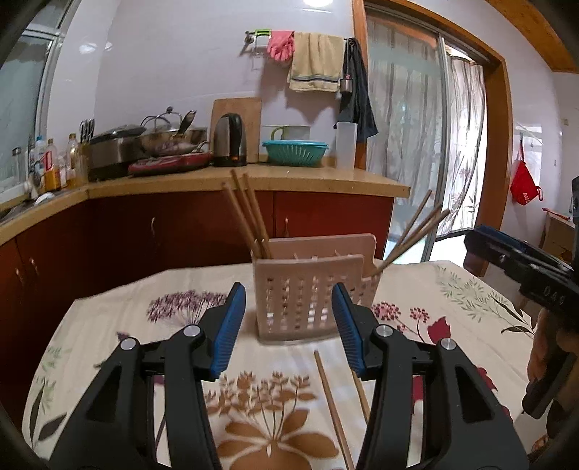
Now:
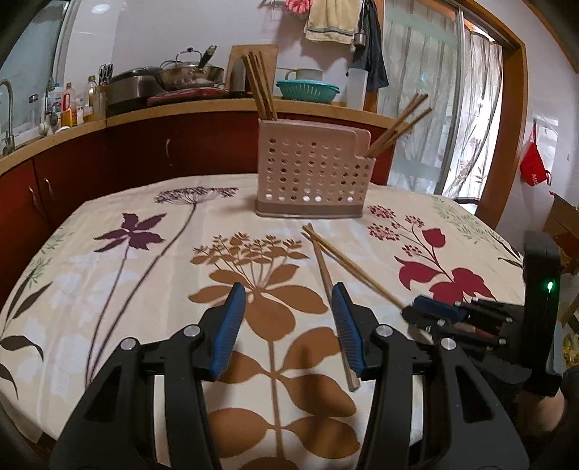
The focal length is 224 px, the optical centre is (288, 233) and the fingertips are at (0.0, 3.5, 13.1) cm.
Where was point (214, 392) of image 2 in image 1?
out of view
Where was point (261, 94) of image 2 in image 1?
[250, 226]
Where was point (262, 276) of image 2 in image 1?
[276, 426]
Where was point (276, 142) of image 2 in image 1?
[274, 281]
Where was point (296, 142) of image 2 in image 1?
[296, 279]
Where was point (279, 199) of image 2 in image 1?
[282, 331]
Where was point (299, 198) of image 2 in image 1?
[303, 327]
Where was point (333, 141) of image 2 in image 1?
[336, 270]
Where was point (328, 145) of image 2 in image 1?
[331, 275]
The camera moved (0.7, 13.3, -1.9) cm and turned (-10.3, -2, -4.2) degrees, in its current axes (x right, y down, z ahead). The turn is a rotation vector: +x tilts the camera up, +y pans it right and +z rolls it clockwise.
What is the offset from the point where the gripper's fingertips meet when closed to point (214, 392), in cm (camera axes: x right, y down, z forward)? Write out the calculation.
In image 1: out of view, so can't triangulate
Estimated depth ≈ 12.3 cm
Right of the camera ≈ -5.3 cm
Down from the camera ≈ 11.4 cm
From the fingertips = (right, down, depth) - fingertips = (-5.3, 11.4, 12.3) - (0.0, 3.5, 13.1) = (-5.3, 7.9, -0.8) cm
If I closed now, would that point be between the fingertips? no
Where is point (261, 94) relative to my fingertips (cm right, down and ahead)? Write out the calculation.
In image 1: (250, 226)
Lens distortion: too large to triangulate
Estimated depth ≈ 24.6 cm
Right of the camera ≈ -3.6 cm
Down from the camera ≈ -18.0 cm
From the fingertips = (right, down, depth) - fingertips = (-3.6, -18.0, 24.6) - (0.0, 3.5, 13.1) = (-3.6, -21.5, 11.5) cm
If I closed now, would that point be between the fingertips? no
